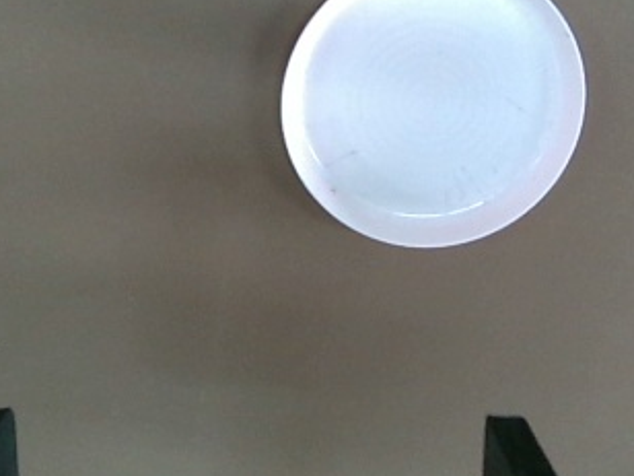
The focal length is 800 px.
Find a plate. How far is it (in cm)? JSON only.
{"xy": [435, 79], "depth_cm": 49.1}
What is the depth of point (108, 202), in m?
0.517
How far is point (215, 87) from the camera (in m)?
0.494
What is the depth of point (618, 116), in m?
0.503
